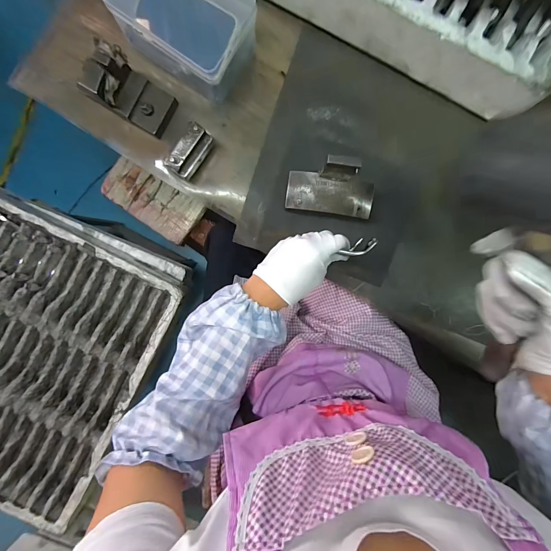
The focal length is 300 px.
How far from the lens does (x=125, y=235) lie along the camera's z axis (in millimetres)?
1237

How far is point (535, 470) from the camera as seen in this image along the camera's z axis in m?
0.32

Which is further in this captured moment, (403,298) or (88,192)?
(88,192)

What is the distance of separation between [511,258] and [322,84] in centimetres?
38.0

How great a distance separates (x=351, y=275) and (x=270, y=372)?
19.2cm

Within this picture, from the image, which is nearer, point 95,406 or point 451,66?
point 451,66

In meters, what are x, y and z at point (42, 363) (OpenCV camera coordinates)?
(-0.500, 0.189, 0.650)

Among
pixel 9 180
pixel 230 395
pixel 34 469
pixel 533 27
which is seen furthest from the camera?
pixel 9 180

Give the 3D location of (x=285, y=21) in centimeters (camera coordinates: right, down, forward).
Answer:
(1.5, -38.1, 45.5)

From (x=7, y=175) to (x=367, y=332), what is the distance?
157.8 centimetres

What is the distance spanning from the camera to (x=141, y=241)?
49.37 inches

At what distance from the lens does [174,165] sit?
0.41 m

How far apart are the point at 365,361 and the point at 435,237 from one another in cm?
21.5

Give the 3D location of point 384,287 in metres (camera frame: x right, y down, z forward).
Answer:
(0.168, 0.019, 0.469)

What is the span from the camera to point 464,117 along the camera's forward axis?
1.504 ft

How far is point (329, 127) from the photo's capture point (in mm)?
460

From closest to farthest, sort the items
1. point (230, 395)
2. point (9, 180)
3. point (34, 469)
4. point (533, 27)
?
point (230, 395)
point (533, 27)
point (34, 469)
point (9, 180)

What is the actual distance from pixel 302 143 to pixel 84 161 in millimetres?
1206

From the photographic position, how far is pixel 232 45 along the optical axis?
392 millimetres

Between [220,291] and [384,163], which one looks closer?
[220,291]

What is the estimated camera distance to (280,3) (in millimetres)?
432

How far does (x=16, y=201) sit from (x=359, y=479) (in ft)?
2.79

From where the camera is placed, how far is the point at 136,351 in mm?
616
